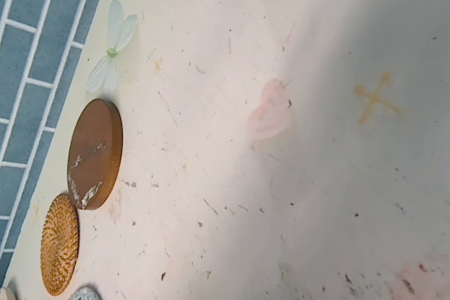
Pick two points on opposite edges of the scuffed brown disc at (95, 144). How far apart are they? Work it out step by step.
Physical span: about 10.7 cm
Edge pixels: (89, 209), (101, 98)
Span in pixels = sqrt((101 - 89)^2 + (209 - 98)^2) = 112 px
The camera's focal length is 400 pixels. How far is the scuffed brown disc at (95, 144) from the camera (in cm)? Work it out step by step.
Depth = focal length * physical span / span in pixels = 400 * 10.7 / 112 = 38.2 cm
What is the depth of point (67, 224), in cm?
44.7
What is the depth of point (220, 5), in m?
0.30
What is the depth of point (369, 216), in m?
0.19
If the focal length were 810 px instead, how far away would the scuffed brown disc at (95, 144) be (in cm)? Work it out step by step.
Depth = focal length * physical span / span in pixels = 810 * 10.7 / 112 = 77.4 cm
